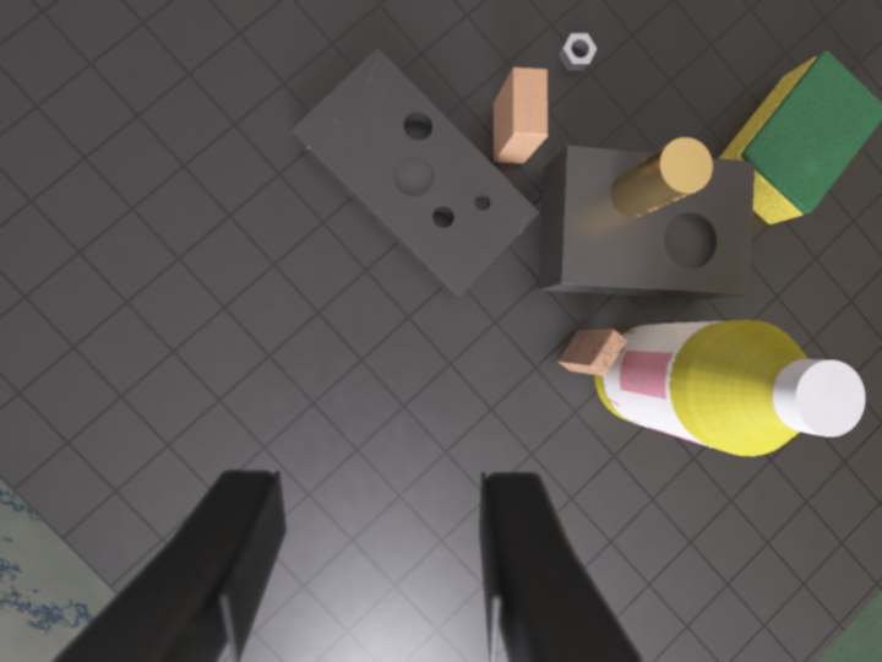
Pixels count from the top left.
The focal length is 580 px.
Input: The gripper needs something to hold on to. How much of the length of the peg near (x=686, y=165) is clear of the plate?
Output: 6 centimeters
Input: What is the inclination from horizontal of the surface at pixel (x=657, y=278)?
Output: 0°
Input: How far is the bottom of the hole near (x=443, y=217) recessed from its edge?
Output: 2 centimeters
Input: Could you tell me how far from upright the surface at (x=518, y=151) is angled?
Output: 0°
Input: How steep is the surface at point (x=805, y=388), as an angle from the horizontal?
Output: 1°
